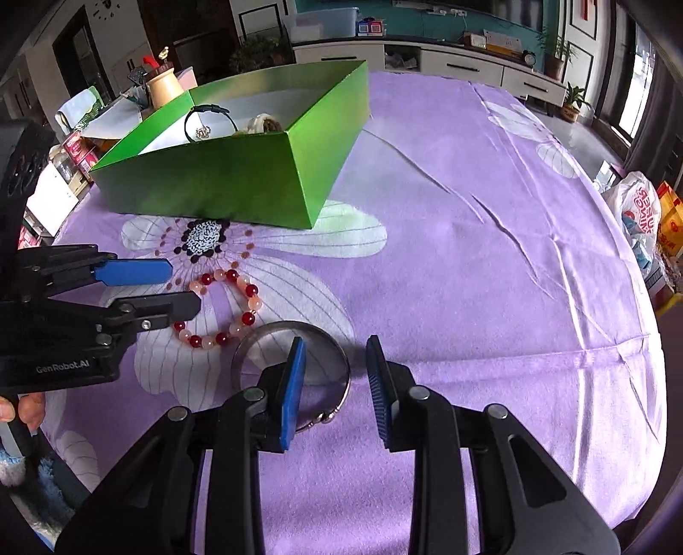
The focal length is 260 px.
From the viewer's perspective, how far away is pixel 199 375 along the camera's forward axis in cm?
12.8

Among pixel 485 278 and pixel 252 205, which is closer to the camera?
pixel 485 278

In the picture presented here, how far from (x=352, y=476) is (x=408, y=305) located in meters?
0.093

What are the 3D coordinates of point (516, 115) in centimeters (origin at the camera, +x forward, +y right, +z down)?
(28.2, 28.0, -25.3)

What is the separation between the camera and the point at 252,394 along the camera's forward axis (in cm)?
7.7

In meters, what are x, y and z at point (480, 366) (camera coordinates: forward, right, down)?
(0.116, 0.074, 0.046)

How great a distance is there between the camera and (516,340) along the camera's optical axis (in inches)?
4.67

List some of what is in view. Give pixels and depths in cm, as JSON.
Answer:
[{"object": "tan bottle", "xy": [164, 88], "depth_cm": 30.7}, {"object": "green box", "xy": [239, 171], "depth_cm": 14.3}]

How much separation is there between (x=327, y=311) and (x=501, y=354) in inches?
3.93

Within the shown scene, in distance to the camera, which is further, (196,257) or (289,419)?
(196,257)

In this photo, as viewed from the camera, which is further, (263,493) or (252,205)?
(252,205)

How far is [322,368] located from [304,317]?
3.1 centimetres

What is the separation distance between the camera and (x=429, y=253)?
0.157m

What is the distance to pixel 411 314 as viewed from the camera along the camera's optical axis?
136mm

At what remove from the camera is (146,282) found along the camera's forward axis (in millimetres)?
150

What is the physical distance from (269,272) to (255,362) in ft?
0.189

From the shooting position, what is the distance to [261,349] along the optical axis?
134mm

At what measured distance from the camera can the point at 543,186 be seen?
0.187 meters
